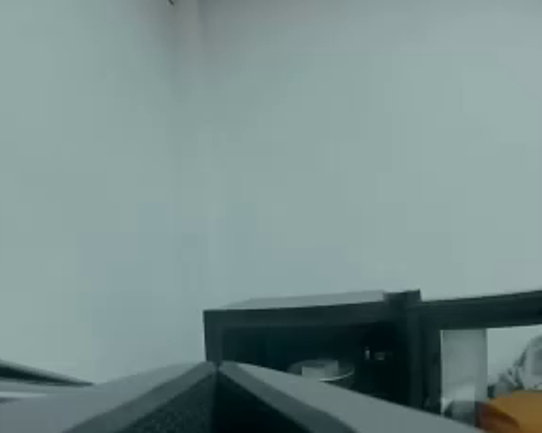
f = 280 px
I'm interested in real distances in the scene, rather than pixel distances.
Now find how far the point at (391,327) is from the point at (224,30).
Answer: 137.8 centimetres
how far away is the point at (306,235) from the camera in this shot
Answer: 97.5 centimetres
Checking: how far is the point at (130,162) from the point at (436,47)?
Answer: 123.6 centimetres
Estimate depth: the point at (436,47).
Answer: 99.2 centimetres
